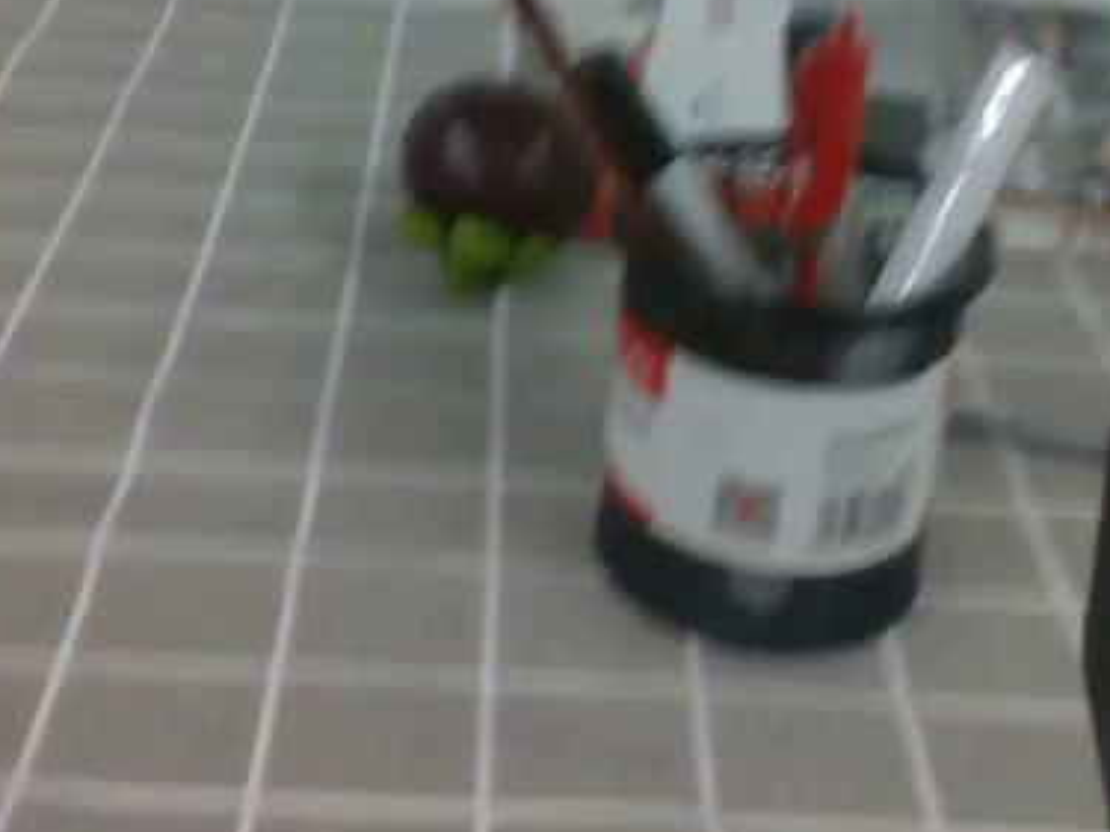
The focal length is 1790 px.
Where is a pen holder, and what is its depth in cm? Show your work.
Position in the image: (774, 424)
Endpoints: (611, 410), (941, 446)
Apparent size = sqrt((941 - 611)**2 + (446 - 410)**2) = 332 px
Physical size ~ 7.8 cm
Depth = focal length * physical size / apparent size = 1790 * 7.8 / 332 = 42.1 cm
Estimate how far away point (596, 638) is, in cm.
43.3
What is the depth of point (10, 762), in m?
0.384
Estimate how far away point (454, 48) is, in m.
0.746
